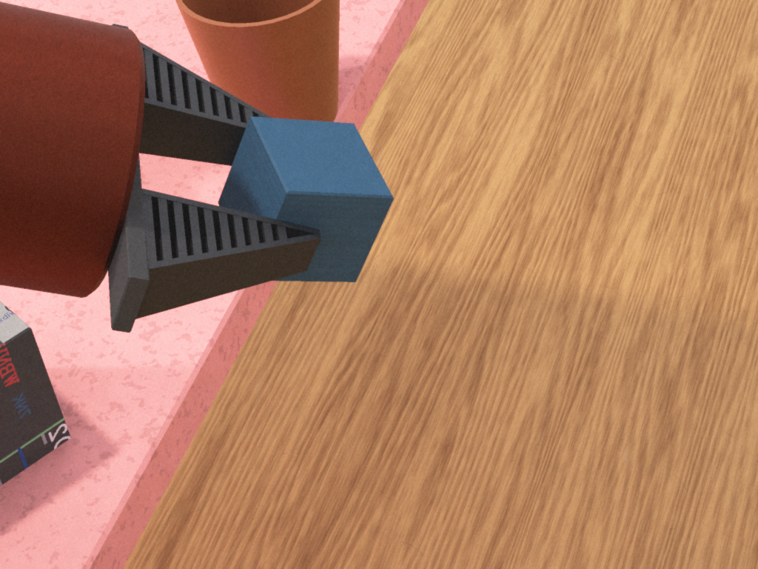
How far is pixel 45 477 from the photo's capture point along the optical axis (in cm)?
76.4

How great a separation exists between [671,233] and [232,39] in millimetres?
1084

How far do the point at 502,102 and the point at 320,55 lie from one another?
1.201 metres

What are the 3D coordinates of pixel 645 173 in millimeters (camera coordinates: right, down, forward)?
(303, -126, 1938)

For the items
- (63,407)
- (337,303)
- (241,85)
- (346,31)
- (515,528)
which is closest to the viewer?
(63,407)

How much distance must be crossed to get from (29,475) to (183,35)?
334mm

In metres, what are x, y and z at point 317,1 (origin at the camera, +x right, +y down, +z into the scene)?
(-0.031, -0.141, 0.853)

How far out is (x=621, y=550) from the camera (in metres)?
1.564

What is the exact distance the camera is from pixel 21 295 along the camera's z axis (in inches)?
33.59

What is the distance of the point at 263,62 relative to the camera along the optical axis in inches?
34.03

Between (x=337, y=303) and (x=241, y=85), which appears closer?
(x=241, y=85)

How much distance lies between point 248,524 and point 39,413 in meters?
0.896

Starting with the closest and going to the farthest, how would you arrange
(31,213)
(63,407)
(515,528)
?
1. (31,213)
2. (63,407)
3. (515,528)

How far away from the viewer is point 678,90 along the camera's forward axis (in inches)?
80.33

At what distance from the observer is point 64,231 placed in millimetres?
492

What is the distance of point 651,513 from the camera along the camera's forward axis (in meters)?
1.590

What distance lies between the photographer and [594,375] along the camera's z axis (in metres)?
1.723

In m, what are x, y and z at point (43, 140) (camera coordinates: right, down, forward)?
(-0.095, -0.041, 0.482)

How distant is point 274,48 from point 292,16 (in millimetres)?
20

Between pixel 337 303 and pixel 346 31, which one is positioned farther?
pixel 337 303

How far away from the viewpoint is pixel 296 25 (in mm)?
852

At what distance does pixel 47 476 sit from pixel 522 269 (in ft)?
3.706
